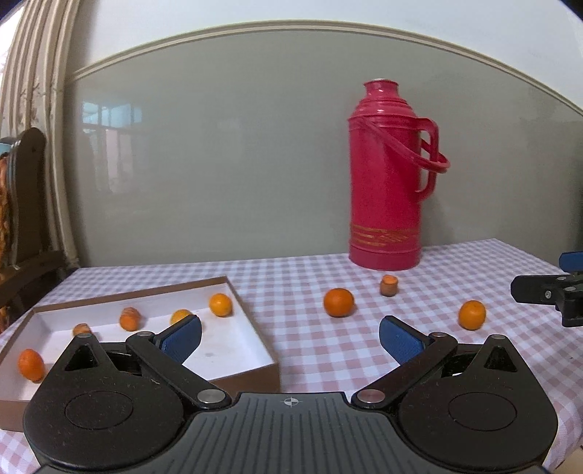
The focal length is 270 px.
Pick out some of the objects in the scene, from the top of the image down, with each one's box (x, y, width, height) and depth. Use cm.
red thermos flask: [348, 79, 102, 192], 43.3 cm
small orange-brown object: [380, 275, 18, 22], 39.0 cm
white cardboard box: [0, 277, 280, 154], 28.6 cm
orange fruit: [323, 288, 31, 29], 34.5 cm
orange fruit: [209, 293, 23, 24], 35.4 cm
orange fruit: [458, 300, 28, 30], 27.9 cm
small orange-brown object: [120, 307, 21, 24], 31.3 cm
orange fruit: [170, 309, 22, 16], 30.9 cm
small orange-brown object: [73, 323, 19, 14], 27.1 cm

